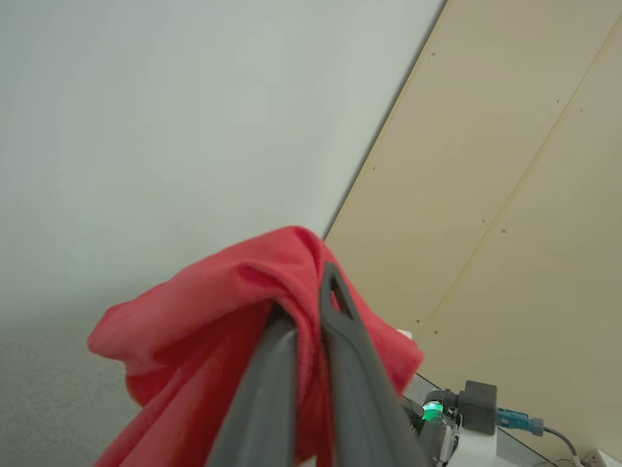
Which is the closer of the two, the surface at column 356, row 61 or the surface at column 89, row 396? The surface at column 89, row 396
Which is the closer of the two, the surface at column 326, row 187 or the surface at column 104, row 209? The surface at column 104, row 209
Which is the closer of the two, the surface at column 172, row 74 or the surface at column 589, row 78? The surface at column 172, row 74
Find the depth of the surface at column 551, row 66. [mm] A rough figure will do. About 782 mm
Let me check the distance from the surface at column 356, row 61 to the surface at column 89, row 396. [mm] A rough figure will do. About 910 mm
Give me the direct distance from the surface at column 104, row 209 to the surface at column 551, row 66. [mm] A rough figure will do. About 1045 mm
